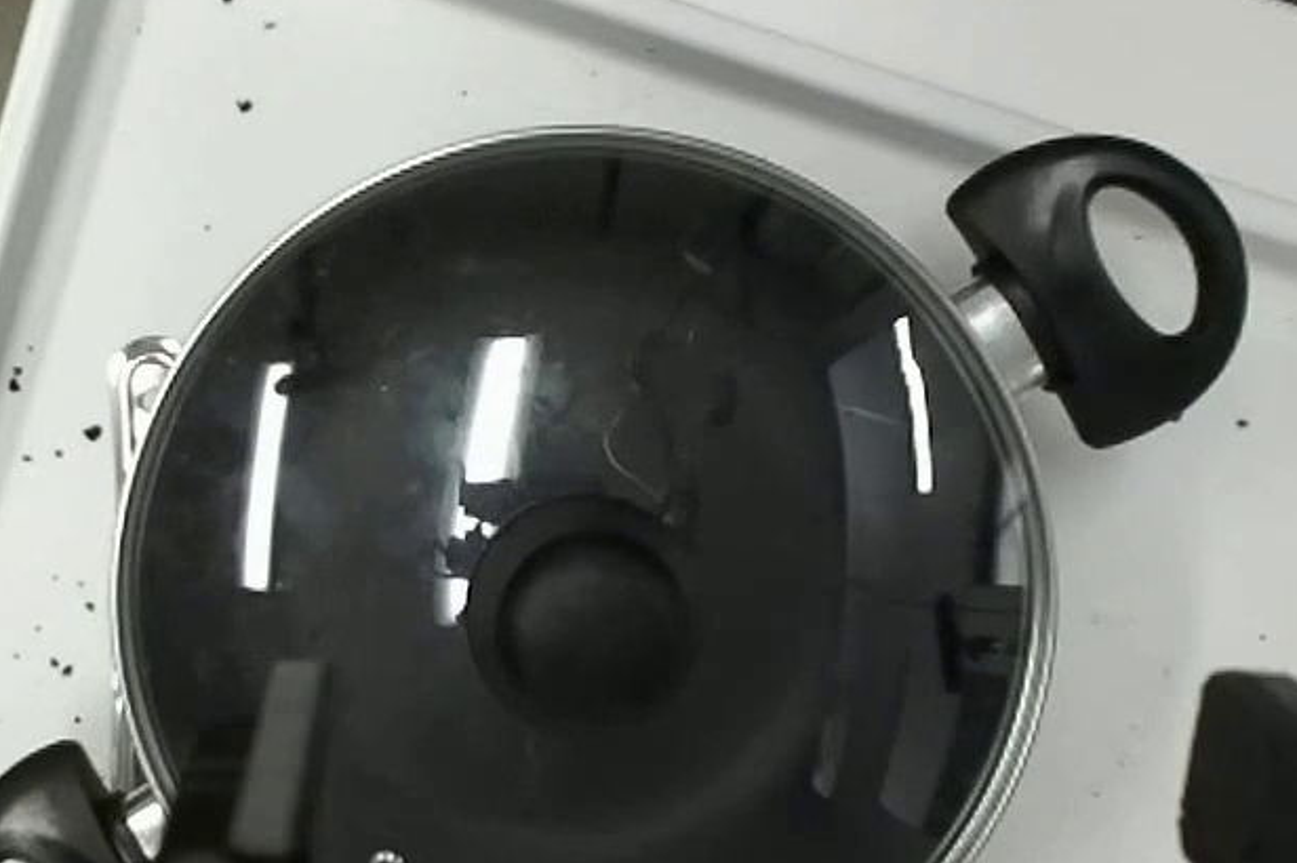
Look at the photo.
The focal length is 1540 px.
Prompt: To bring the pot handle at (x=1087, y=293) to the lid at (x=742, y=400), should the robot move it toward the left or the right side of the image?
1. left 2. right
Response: 1. left

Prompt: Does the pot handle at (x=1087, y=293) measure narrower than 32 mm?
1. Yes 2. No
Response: 2. No

